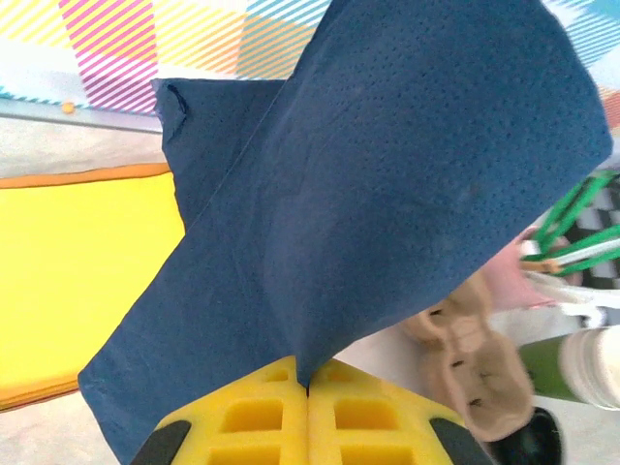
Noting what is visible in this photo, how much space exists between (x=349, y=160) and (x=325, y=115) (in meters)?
0.012

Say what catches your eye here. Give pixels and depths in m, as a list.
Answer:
- yellow box (77, 281): 0.376 m
- dark blue napkin (387, 174): 0.071 m

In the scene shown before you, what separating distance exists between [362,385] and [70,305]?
0.381 metres

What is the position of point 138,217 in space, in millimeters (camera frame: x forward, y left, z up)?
(413, 181, 18)

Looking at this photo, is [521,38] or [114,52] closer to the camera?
[521,38]

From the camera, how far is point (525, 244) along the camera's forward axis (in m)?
0.454

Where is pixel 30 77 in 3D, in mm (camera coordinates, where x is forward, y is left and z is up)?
(439, 320, 183)

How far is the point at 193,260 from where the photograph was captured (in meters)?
0.128

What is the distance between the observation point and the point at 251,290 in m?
0.116

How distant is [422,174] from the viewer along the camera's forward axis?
0.222ft

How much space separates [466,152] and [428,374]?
16.44 inches

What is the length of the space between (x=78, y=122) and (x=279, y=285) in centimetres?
49.8

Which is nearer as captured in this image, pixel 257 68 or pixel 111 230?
pixel 111 230

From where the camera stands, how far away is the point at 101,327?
369 millimetres

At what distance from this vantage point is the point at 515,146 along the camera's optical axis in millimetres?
62

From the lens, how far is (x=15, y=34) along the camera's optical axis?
0.388 m

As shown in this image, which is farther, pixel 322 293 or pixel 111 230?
pixel 111 230

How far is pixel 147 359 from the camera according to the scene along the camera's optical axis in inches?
5.80
